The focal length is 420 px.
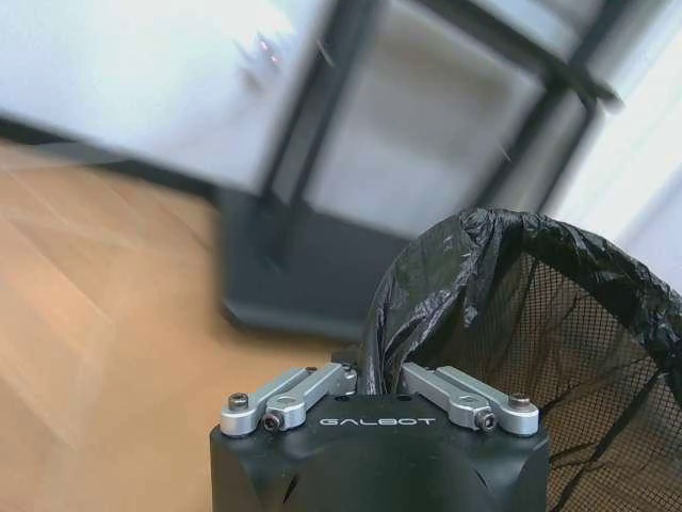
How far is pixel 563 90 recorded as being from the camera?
0.890 m

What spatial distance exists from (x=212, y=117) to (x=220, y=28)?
175mm

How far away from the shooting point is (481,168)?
3.725 feet

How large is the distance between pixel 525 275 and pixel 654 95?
1013mm

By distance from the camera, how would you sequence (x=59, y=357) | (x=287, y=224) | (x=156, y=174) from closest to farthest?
(x=59, y=357), (x=287, y=224), (x=156, y=174)

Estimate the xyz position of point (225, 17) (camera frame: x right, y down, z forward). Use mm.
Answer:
(-223, -466, 792)

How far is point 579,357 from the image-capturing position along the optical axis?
0.800 feet

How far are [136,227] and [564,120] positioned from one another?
955mm

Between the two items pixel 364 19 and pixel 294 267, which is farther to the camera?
pixel 294 267

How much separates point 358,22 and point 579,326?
54.0cm

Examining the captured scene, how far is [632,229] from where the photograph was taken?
1.168 m

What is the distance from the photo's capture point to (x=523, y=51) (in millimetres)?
685

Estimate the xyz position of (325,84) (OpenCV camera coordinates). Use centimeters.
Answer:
(-2.5, -26.7, 62.9)

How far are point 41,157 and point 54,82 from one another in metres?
0.150

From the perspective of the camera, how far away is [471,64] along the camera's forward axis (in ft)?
3.147

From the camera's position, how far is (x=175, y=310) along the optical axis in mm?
673

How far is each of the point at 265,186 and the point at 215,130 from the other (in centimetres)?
17.3

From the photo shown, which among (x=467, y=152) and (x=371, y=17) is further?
(x=467, y=152)

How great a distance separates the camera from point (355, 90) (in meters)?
0.924

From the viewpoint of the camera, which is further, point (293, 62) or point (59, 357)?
point (293, 62)

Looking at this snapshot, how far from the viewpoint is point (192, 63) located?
82.6 cm

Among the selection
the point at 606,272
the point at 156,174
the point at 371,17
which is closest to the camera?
the point at 606,272

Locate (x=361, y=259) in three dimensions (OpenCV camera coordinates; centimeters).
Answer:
(4.2, -0.5, 91.7)
